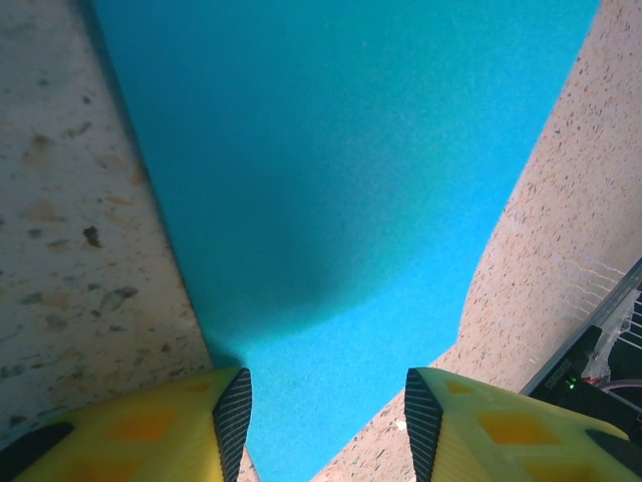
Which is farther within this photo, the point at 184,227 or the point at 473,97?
the point at 473,97

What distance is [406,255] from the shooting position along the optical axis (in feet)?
0.39

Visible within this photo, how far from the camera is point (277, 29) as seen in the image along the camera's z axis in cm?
6.5

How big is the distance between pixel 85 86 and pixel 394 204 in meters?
0.07

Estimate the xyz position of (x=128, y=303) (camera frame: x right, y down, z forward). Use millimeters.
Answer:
(-33, 11, 67)

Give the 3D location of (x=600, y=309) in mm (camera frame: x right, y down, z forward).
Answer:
(302, 75, 418)

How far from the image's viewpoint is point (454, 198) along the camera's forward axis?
0.12 metres

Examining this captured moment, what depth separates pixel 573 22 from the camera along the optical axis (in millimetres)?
130

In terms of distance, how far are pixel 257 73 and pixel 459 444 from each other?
0.07 meters

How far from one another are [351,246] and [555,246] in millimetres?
170

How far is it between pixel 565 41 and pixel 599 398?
346 millimetres

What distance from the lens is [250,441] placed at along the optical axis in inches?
4.11

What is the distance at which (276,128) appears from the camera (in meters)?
0.07

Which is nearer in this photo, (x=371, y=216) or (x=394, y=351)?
(x=371, y=216)

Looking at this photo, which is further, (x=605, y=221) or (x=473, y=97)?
(x=605, y=221)

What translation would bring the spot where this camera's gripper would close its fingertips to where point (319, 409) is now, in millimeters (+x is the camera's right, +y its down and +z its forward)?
(-2, 18, 28)

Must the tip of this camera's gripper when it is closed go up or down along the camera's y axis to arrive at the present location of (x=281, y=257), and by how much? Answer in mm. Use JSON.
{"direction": "up", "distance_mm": 30}

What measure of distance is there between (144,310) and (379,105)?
64mm

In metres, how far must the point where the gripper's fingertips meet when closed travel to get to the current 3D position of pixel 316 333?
0.01

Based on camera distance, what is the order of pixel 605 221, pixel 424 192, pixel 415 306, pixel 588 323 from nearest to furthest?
pixel 424 192 → pixel 415 306 → pixel 605 221 → pixel 588 323

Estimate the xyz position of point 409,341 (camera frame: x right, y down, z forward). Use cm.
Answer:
(3.3, 3.7, 14.4)

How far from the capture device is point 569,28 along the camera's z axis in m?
0.13

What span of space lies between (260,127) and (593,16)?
0.462 ft

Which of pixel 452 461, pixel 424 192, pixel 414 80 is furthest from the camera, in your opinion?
pixel 424 192

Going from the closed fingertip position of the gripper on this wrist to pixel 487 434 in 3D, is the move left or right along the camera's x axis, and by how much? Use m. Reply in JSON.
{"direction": "right", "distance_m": 0.025}

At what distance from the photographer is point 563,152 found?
6.69 inches

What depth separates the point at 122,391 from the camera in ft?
0.24
